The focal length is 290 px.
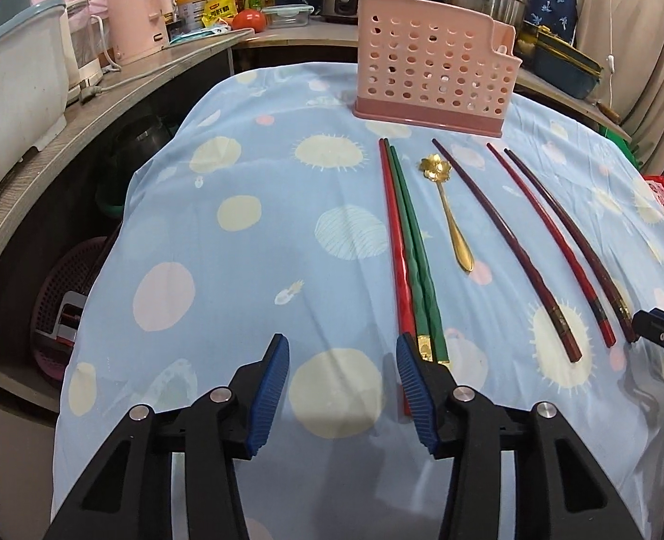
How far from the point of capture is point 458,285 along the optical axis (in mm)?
163

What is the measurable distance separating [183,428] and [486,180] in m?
0.271

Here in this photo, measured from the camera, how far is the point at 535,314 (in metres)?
0.149

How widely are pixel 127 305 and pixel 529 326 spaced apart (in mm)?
250

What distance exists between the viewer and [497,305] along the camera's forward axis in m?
0.154

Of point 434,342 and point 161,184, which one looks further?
point 161,184

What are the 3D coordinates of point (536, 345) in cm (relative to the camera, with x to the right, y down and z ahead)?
(12.2, 4.6, 13.7)

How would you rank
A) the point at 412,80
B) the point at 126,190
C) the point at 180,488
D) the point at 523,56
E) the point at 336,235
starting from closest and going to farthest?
the point at 180,488 < the point at 336,235 < the point at 412,80 < the point at 126,190 < the point at 523,56

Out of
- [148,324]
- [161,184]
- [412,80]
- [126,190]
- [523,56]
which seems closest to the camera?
[148,324]

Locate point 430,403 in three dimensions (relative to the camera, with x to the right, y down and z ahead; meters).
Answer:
(0.029, 0.040, 0.075)

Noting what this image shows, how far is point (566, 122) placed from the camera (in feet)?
0.982

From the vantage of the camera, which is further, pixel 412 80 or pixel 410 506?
pixel 412 80

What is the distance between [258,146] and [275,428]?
0.229 meters

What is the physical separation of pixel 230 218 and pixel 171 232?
1.82 inches

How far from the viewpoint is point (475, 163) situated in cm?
24.1

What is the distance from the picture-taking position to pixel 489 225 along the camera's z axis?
19.4 centimetres

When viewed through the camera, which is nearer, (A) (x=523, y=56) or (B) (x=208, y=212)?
(B) (x=208, y=212)

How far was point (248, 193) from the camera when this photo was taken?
0.677 ft

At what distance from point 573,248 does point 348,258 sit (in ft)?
0.636

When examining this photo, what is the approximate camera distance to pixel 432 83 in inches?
9.59

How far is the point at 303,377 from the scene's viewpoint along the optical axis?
133mm

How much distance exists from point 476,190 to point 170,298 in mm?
239

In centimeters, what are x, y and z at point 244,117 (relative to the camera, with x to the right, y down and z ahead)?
(-9.7, -16.5, 27.5)
